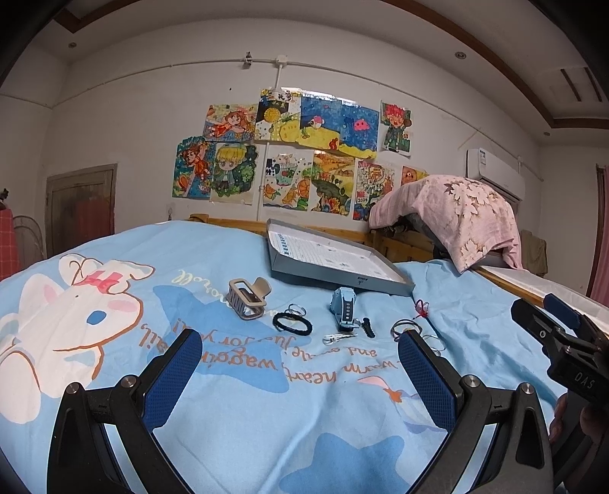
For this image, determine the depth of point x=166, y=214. ~1237 mm
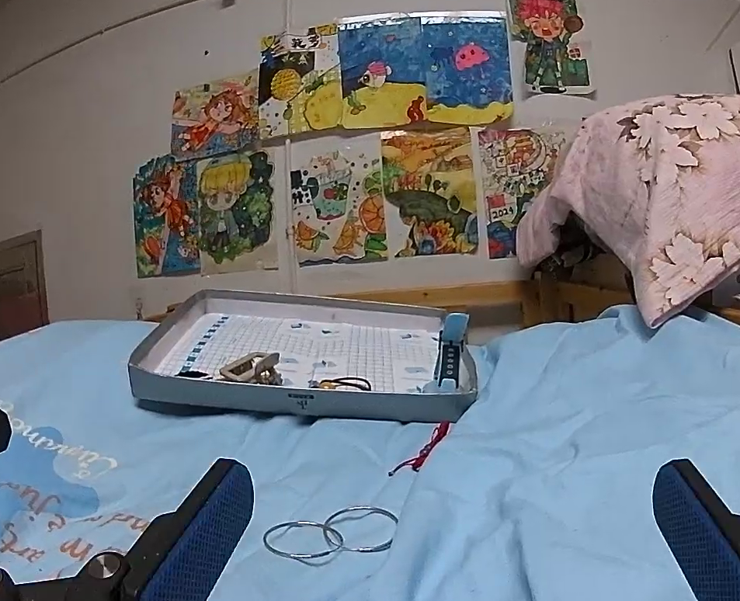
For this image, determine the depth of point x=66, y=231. ~1468 mm
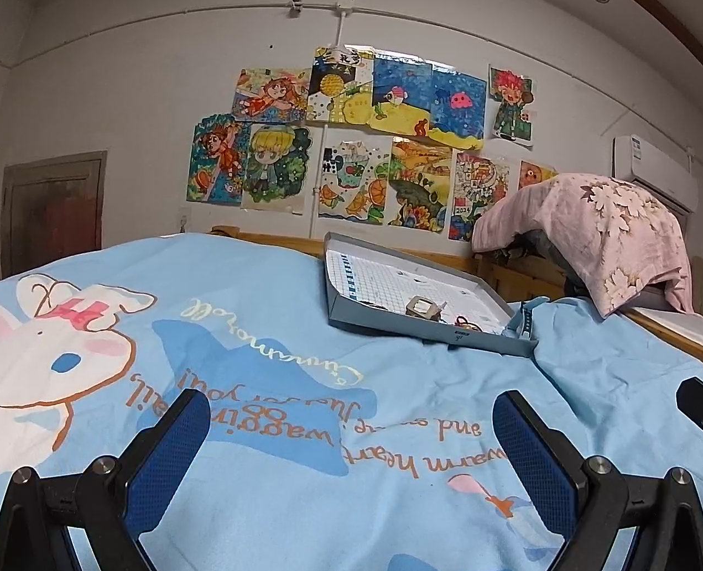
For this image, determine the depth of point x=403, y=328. ~440 mm
